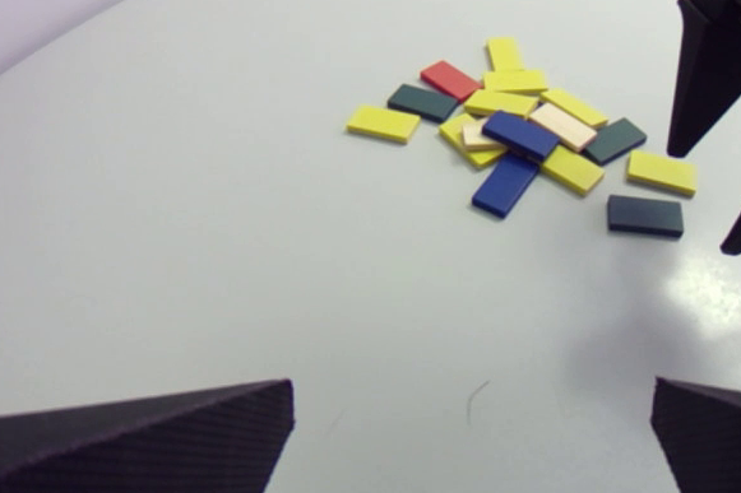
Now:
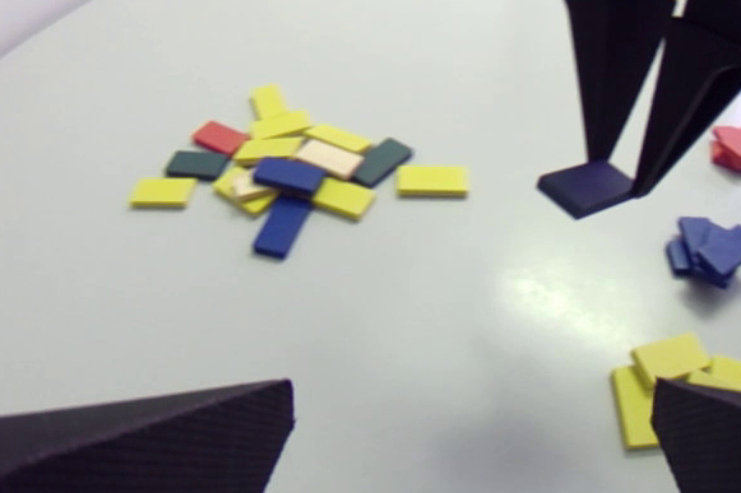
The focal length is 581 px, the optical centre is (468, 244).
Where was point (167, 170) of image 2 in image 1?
[390, 101]
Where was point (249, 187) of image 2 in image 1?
[477, 138]
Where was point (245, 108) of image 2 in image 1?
[480, 56]
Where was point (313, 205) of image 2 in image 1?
[540, 170]
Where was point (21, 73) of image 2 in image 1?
out of view
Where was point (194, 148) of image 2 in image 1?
[421, 85]
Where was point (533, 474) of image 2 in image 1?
hidden
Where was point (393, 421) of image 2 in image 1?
[583, 407]
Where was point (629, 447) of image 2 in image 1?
out of view
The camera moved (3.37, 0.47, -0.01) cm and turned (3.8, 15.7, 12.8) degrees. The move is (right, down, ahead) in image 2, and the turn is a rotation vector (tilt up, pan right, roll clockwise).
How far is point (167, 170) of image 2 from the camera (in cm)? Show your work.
Same point in image 1: (390, 101)
Lens distortion: too large to triangulate
Estimated depth ≈ 34.2 cm
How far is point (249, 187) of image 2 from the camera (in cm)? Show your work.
Same point in image 1: (477, 138)
Lens distortion: too large to triangulate
Estimated depth ≈ 32.7 cm
